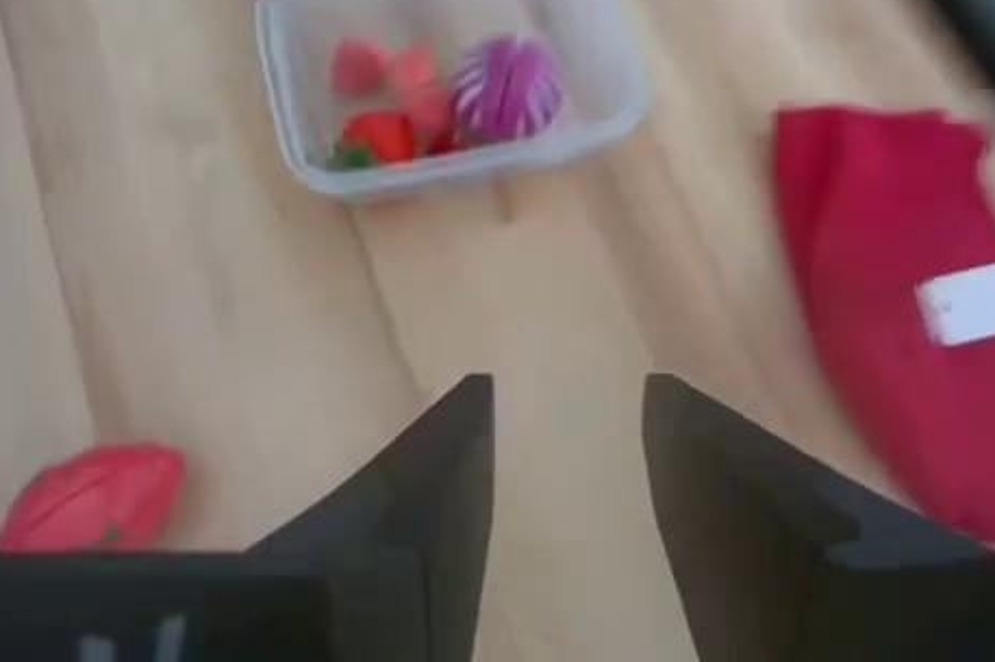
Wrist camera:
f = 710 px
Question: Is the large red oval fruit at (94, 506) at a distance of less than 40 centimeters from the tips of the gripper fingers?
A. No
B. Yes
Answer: B

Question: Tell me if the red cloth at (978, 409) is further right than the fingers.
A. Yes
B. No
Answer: A

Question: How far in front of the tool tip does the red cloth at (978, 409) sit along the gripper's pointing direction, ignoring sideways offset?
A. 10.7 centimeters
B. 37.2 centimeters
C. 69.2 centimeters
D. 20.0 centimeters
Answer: D

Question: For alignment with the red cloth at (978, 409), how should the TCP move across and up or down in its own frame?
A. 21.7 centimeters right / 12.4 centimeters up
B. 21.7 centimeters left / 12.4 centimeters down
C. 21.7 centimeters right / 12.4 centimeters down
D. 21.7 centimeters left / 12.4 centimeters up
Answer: C

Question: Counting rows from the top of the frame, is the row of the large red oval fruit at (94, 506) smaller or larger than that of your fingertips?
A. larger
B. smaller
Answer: A

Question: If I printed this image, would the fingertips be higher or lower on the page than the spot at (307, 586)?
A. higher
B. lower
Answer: A

